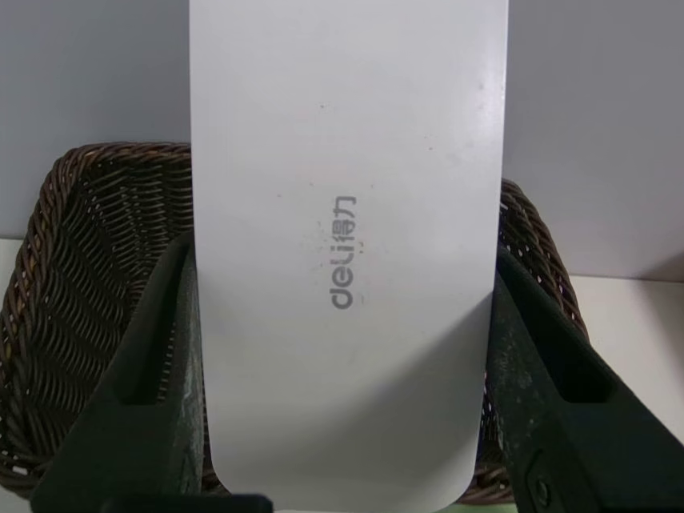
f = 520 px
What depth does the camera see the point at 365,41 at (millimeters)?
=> That's 105 millimeters.
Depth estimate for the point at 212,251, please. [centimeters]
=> The point at 212,251 sits about 11.1 centimeters away.
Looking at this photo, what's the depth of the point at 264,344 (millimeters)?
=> Its depth is about 115 millimeters.
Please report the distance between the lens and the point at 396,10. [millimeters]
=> Approximately 105 millimeters.
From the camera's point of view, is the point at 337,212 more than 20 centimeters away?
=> no
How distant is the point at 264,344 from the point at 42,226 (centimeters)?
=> It's about 20.1 centimeters.
